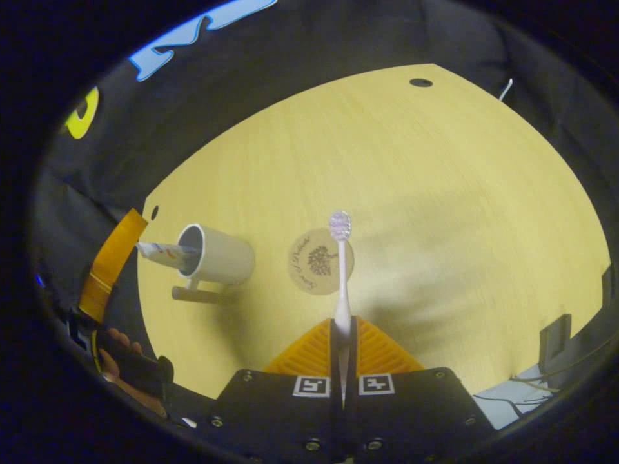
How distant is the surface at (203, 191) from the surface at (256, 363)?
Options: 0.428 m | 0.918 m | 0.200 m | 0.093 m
0.428 m
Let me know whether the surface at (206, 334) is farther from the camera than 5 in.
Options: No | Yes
Yes
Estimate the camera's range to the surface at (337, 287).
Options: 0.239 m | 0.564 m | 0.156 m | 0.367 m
0.239 m
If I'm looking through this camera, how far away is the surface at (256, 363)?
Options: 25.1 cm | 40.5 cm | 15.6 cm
25.1 cm
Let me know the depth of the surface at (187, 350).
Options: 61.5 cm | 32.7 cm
32.7 cm
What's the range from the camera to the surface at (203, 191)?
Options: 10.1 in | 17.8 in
17.8 in
